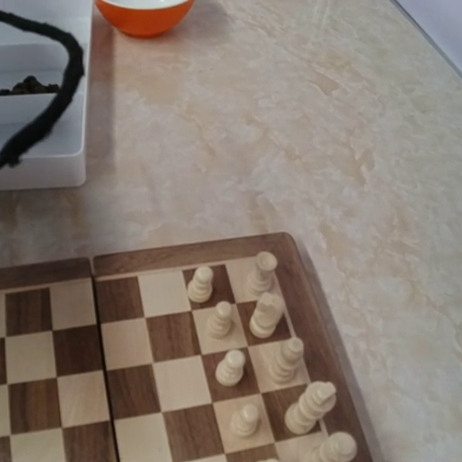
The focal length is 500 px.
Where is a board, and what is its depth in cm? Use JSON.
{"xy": [172, 410], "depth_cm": 28.1}
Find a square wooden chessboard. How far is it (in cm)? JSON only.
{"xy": [73, 372], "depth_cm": 28.6}
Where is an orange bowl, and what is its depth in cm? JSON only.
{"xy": [145, 19], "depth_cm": 48.2}
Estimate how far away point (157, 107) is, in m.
0.466
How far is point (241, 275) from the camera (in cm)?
33.9
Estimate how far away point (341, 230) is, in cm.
40.4
